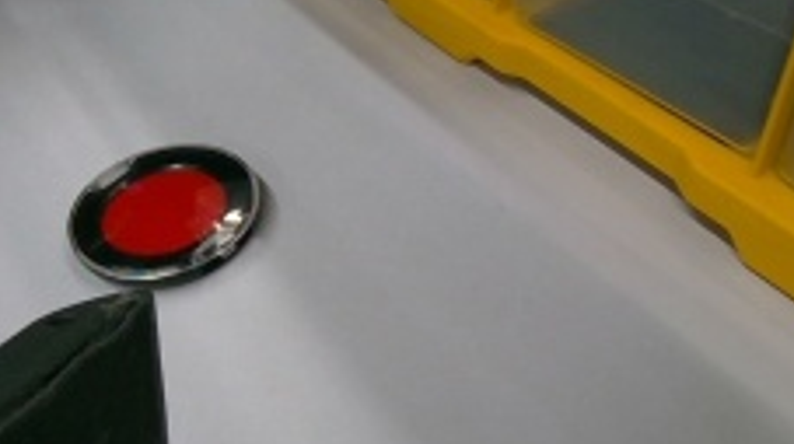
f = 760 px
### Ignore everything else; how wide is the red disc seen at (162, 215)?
4.0 cm

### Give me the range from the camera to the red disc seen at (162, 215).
25.1 cm

